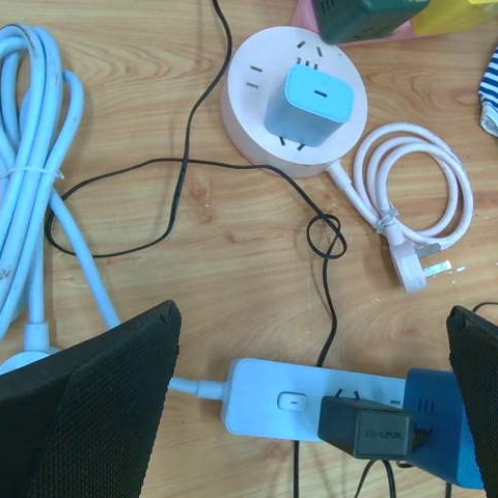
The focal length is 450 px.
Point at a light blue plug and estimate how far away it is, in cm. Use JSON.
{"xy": [312, 101], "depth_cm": 25.7}
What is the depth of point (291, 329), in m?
0.305
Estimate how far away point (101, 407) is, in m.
0.094
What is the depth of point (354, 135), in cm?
31.3
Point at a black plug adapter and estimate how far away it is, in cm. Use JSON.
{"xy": [367, 427], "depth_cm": 23.1}
